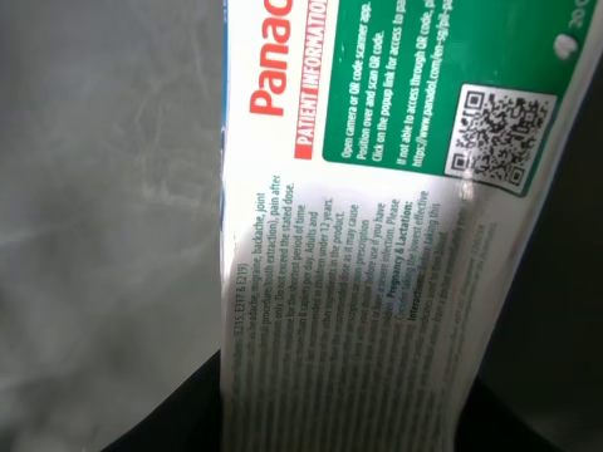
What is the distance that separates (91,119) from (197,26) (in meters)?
0.030

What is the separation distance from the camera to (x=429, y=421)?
6.9 centimetres

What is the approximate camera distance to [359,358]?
6.7 cm

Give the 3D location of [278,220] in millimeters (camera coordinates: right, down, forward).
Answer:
(-3, -1, 63)

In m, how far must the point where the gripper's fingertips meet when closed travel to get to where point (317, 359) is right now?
0.029

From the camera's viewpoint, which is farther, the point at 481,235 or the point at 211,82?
the point at 211,82

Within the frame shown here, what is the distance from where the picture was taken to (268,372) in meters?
0.070

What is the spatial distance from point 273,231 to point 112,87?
0.049m

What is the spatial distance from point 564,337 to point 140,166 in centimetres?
10.7

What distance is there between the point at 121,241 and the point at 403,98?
0.239 feet

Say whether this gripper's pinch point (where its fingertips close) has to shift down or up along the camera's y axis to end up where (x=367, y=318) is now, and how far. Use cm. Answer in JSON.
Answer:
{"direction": "up", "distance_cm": 1.9}

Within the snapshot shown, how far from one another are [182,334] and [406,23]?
8.7 cm

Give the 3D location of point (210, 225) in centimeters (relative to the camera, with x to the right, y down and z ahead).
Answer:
(-2.0, 0.0, 9.4)

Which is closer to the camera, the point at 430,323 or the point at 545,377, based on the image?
the point at 430,323

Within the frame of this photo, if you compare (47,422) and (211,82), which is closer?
(211,82)

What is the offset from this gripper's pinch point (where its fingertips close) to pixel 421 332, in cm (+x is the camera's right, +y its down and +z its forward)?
(1.2, -1.7, -3.0)

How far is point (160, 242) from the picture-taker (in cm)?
9.6

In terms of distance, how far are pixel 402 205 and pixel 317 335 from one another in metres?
0.026

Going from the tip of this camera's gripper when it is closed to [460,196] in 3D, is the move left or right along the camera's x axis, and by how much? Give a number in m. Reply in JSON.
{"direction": "right", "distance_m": 0.016}

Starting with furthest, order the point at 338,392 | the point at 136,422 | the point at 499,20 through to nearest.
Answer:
1. the point at 136,422
2. the point at 338,392
3. the point at 499,20

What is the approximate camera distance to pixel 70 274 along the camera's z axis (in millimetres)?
101

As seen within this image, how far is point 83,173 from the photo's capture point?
0.303 feet

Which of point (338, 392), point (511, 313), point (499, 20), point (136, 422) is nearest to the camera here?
point (499, 20)

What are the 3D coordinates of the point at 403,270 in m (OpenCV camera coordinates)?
(0.016, 0.007, 0.063)

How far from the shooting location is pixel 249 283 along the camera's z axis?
0.066 m

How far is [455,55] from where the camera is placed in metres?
0.052

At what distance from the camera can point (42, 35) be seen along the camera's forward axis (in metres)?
0.083
